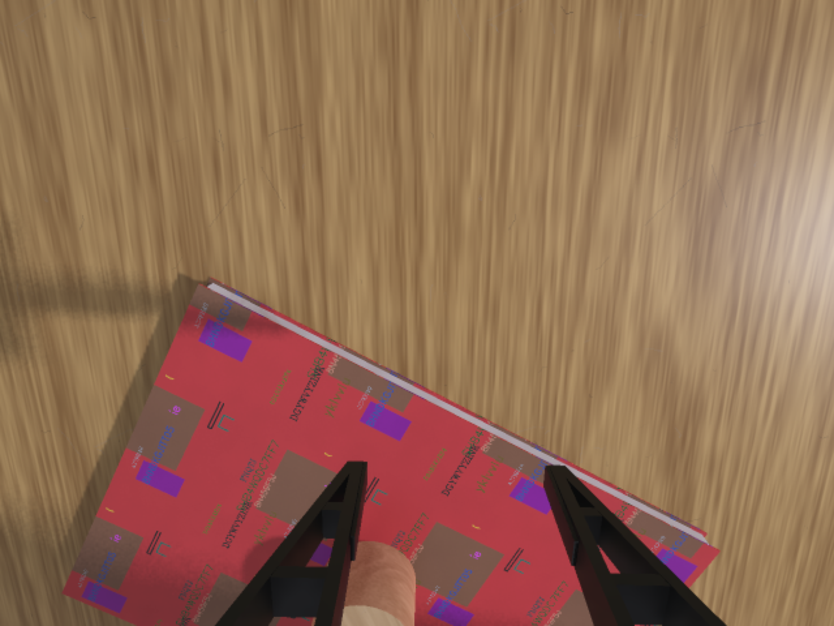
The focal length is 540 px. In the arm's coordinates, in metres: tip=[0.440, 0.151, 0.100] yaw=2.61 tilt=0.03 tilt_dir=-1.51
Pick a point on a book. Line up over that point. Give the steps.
Book: pixel (280, 441)
Where the gripper would land: (445, 340)
Offset right in the picture ≈ -0.067 m
Offset up in the picture ≈ -0.042 m
Picture right, in the arm's axes = (cos(yaw), sin(yaw)) = (cos(2.61), sin(2.61)) = (-0.862, 0.507)
Picture up, in the arm's axes = (-sin(yaw), cos(yaw)) = (-0.507, -0.862)
Move = offset right · picture right + offset up · picture up = -0.067 · (-0.862, 0.507) + (-0.042) · (-0.507, -0.862) = (0.079, 0.002) m
New position = tip + move = (0.440, 0.151) + (0.079, 0.002) = (0.519, 0.153) m
Length of the move = √(0.079² + 0.002²) = 0.079 m
Lined up before the move (within 0.02 m)? 0.079 ≥ 0.02, so no
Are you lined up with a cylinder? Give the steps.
Cylinder: pixel (379, 587)
Where the gripper would land: (445, 340)
Offset right in the picture ≈ -0.023 m
Offset up in the picture ≈ -0.090 m
Picture right, in the arm's axes = (cos(yaw), sin(yaw)) = (cos(2.61), sin(2.61)) = (-0.862, 0.507)
Picture up, in the arm's axes = (-sin(yaw), cos(yaw)) = (-0.507, -0.862)
Move = offset right · picture right + offset up · picture up = -0.023 · (-0.862, 0.507) + (-0.090) · (-0.507, -0.862) = (0.065, 0.066) m
New position = tip + move = (0.440, 0.151) + (0.065, 0.066) = (0.505, 0.217) m
Length of the move = √(0.065² + 0.066²) = 0.093 m
Lined up (within 0.02 m)? 0.093 ≥ 0.02, so no
